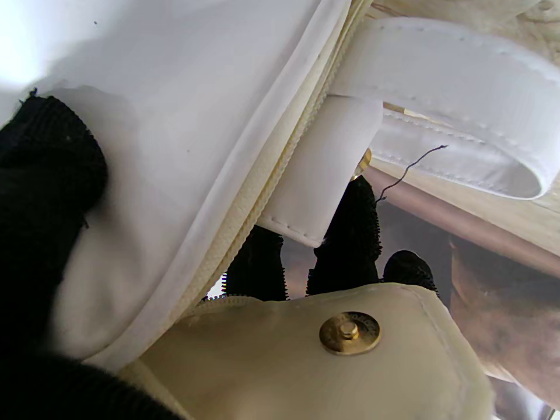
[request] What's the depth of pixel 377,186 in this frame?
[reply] 445 millimetres from the camera.
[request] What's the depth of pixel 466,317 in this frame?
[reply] 417 millimetres from the camera.
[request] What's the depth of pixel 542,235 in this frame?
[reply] 350 millimetres from the camera.
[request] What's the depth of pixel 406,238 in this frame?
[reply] 434 millimetres from the camera.
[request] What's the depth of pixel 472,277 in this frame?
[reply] 423 millimetres from the camera.
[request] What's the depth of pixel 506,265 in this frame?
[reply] 422 millimetres from the camera.
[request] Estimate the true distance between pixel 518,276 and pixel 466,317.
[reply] Around 85 millimetres, point to point.
